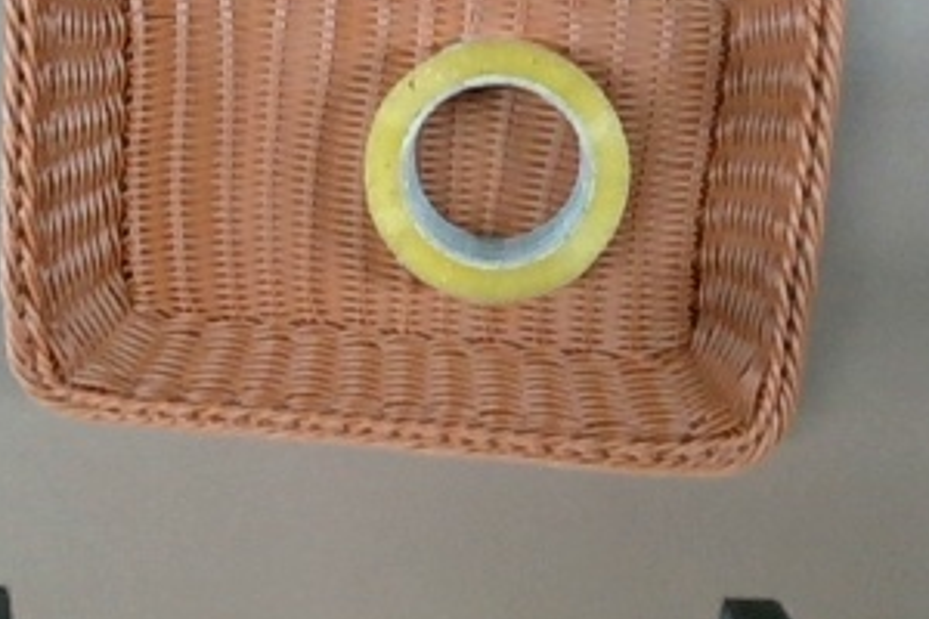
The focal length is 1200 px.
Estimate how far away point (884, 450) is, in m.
0.583
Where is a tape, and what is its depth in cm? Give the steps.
Position in the image: (478, 267)
Opposite edges: (366, 171), (630, 171)
Size in the image = 630 − 366 = 264 px
Physical size ≈ 11.1 cm
Depth = focal length × physical size ÷ size in the image = 1200 × 11.1 ÷ 264 = 50.5 cm
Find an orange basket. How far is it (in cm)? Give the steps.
Position in the image: (218, 13)
Opposite edges: (9, 124), (823, 196)
Size in the image = √((823 − 9)² + (196 − 124)²) = 817 px
Physical size ≈ 34.4 cm
Depth = focal length × physical size ÷ size in the image = 1200 × 34.4 ÷ 817 = 50.5 cm
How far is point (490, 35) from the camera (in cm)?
55.0
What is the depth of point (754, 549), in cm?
59.3
